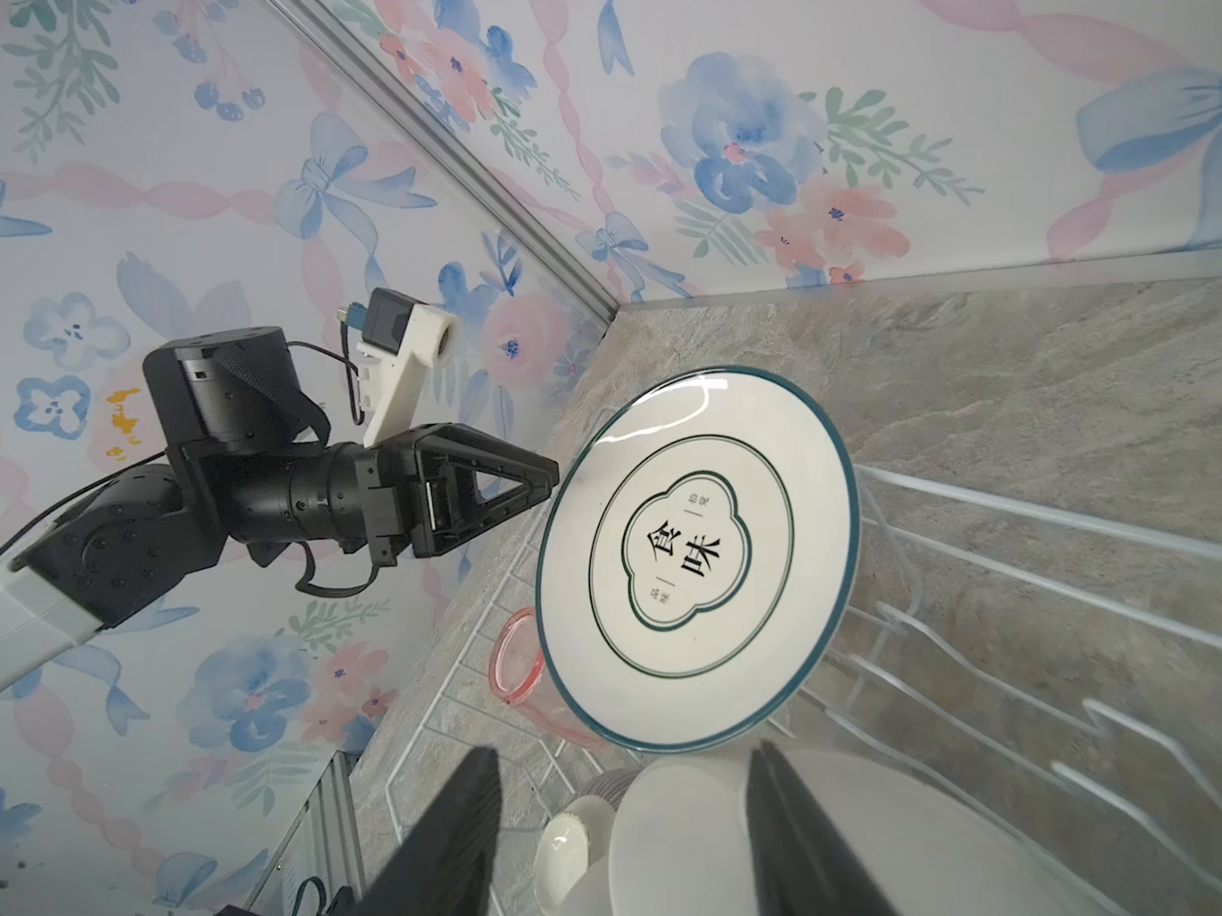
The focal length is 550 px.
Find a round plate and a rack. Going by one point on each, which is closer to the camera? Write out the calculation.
Round plate: pixel (699, 555), depth ≈ 29.8 cm
Rack: pixel (1100, 727), depth ≈ 24.2 cm
Compare the depths: 24.2 < 29.8
Answer: rack
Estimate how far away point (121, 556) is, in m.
0.307
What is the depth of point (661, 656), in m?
0.285
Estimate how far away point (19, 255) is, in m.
0.525
